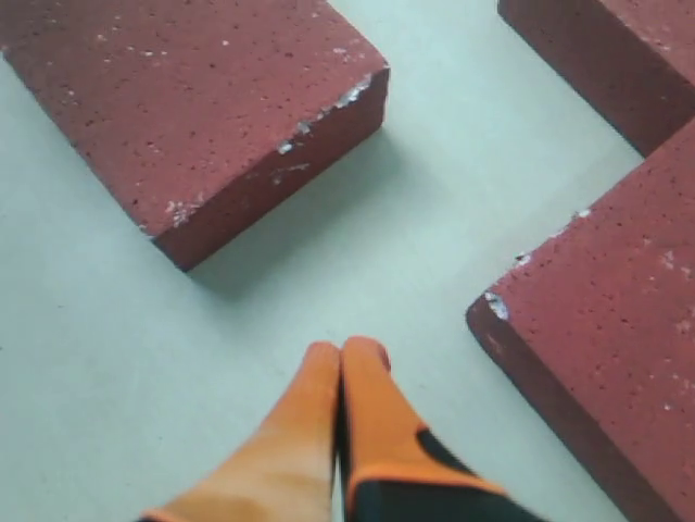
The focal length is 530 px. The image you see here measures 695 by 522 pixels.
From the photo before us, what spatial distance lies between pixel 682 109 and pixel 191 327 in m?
0.224

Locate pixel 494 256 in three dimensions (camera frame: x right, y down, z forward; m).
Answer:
(0.067, 0.007, 0.240)

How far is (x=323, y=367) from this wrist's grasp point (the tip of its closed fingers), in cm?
2.2

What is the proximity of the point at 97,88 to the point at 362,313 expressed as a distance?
5.49 inches

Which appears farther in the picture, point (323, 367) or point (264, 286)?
point (264, 286)

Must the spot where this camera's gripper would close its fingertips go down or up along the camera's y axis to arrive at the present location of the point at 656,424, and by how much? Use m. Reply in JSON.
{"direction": "down", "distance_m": 0.028}

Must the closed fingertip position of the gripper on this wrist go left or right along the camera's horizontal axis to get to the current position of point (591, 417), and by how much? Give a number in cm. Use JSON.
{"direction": "right", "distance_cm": 8.0}

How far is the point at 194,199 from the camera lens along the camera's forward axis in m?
0.196

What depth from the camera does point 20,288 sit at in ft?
0.767

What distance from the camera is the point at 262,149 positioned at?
20.2cm

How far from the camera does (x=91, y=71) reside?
0.212 metres

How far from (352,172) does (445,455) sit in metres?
0.189

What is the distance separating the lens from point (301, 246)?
241 millimetres

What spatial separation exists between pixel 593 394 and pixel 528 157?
0.119 metres

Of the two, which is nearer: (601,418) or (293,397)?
(293,397)

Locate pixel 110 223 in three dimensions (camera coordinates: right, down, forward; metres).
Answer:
(-0.106, -0.008, 0.243)

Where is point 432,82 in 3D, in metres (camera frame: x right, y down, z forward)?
(0.043, -0.079, 0.268)

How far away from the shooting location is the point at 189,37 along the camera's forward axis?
21.7 centimetres

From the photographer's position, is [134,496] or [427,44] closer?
[134,496]

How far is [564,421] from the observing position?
0.198m

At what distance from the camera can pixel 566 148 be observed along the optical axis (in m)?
0.257

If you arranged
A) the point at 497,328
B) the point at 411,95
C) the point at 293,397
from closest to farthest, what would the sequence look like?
the point at 293,397
the point at 497,328
the point at 411,95

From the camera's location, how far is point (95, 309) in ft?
0.758

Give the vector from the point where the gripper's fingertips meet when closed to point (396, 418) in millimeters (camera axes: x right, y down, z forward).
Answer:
(9, -4, -36)

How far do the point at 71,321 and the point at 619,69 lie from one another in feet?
0.856

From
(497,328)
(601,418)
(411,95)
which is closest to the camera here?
(601,418)

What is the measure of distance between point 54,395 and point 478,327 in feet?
0.571
